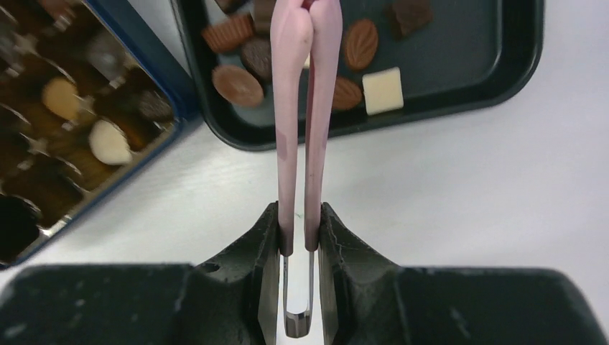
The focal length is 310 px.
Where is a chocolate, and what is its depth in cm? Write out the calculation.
Position in the image: (256, 47)
Endpoints: (256, 37), (256, 77)
Span in pixels = 77 - 37 = 40 px
Actual span ≈ 2.6 cm
Depth = focal length × actual span / span in pixels = 310 × 2.6 / 40 = 20.1 cm
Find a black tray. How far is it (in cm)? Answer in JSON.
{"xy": [466, 60], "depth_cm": 23.5}
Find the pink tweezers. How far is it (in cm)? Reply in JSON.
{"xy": [307, 19], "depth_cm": 6.4}
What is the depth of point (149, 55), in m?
0.187
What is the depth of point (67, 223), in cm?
20.5
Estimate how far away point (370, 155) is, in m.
0.255
